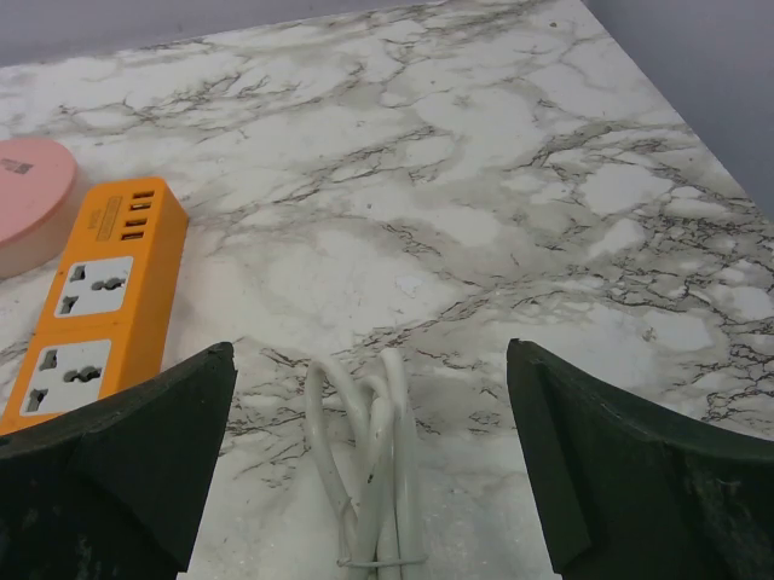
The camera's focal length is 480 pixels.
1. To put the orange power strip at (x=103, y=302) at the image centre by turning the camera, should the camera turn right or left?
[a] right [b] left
b
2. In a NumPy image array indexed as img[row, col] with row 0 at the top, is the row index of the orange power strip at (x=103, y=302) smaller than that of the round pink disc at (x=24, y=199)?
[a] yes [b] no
b
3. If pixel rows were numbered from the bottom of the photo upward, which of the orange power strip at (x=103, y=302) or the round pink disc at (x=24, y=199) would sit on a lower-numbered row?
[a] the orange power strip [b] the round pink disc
a
